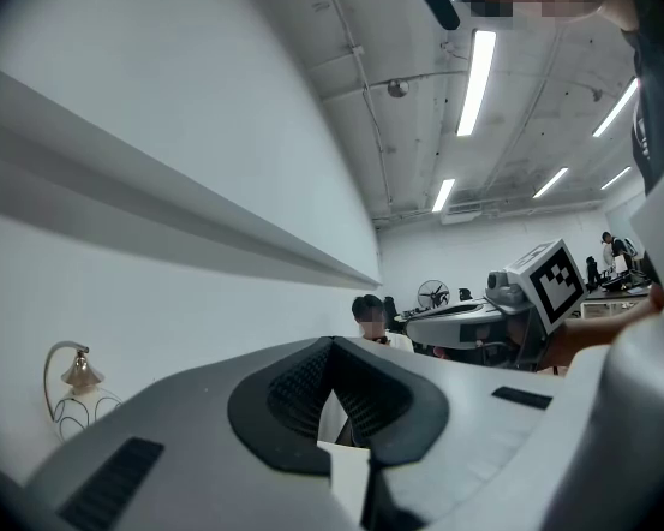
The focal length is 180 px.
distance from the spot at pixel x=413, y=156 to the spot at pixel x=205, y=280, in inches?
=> About 129.9 inches.
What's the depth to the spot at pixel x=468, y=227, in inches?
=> About 160.5 inches.
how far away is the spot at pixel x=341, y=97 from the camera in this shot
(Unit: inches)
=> About 53.9 inches.
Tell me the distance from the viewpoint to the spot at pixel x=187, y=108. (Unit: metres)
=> About 0.254 metres.
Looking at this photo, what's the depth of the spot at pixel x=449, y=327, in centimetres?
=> About 15.5 centimetres.
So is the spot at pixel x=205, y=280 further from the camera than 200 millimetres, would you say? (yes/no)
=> Yes.
